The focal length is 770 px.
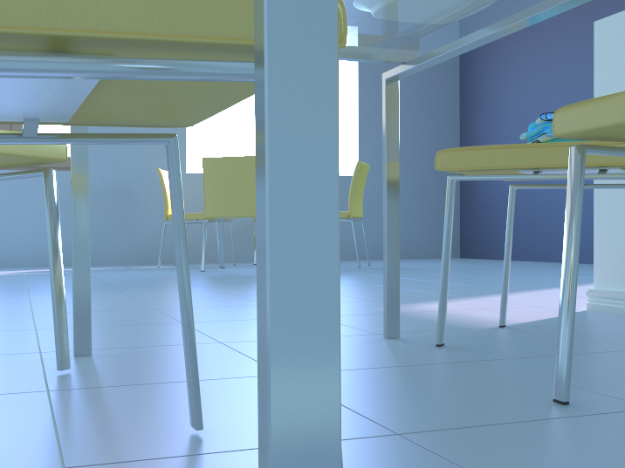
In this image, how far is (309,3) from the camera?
315mm

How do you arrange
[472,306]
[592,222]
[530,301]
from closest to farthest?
1. [472,306]
2. [530,301]
3. [592,222]

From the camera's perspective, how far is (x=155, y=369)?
125 centimetres

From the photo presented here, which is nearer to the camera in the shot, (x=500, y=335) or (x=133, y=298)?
(x=500, y=335)

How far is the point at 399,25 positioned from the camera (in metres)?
1.35

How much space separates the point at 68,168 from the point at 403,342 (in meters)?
4.75

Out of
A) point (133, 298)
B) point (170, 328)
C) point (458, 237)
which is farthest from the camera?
point (458, 237)

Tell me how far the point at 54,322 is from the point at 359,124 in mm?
5524

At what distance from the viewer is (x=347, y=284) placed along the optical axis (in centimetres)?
339

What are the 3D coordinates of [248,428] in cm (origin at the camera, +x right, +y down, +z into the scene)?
(-7, 22, 87)

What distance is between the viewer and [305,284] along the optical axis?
1.03 ft

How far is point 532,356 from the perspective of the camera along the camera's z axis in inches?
54.1

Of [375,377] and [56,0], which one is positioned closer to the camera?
[56,0]

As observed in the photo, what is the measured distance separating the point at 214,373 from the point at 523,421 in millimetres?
508

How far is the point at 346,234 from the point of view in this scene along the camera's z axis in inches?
257

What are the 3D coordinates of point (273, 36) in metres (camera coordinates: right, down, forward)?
(-0.02, -0.08, 0.31)

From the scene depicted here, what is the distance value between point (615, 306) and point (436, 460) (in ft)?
4.95

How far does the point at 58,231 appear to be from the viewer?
123 centimetres

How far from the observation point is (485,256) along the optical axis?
6558 millimetres

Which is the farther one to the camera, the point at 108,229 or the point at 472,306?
the point at 108,229

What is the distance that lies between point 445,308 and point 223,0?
1.11 metres

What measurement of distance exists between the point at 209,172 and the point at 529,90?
107 inches

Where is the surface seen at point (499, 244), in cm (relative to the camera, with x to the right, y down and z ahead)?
(152, 9, 637)
